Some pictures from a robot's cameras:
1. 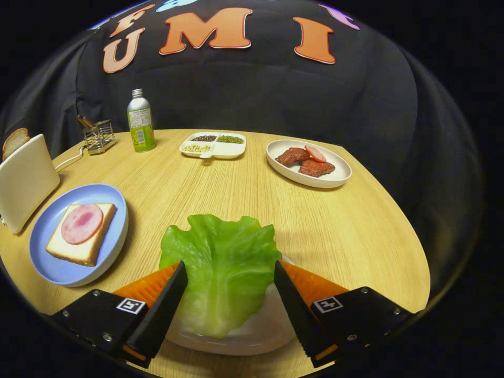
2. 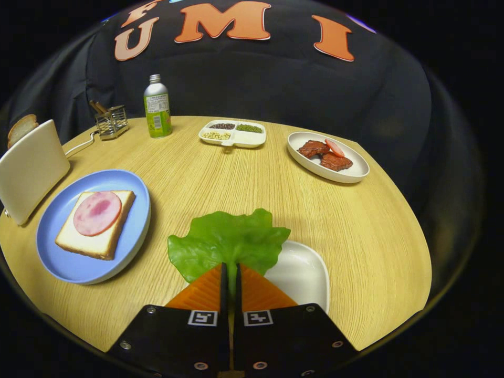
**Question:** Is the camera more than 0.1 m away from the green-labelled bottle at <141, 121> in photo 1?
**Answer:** yes

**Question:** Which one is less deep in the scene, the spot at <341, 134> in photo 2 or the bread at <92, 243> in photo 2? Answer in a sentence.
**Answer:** The spot at <341, 134> in photo 2 and the bread at <92, 243> in photo 2 differ in depth, and the closer of them is the bread at <92, 243> in photo 2.

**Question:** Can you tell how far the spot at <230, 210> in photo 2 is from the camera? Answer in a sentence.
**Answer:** The depth of the spot at <230, 210> in photo 2 is 0.226 m.

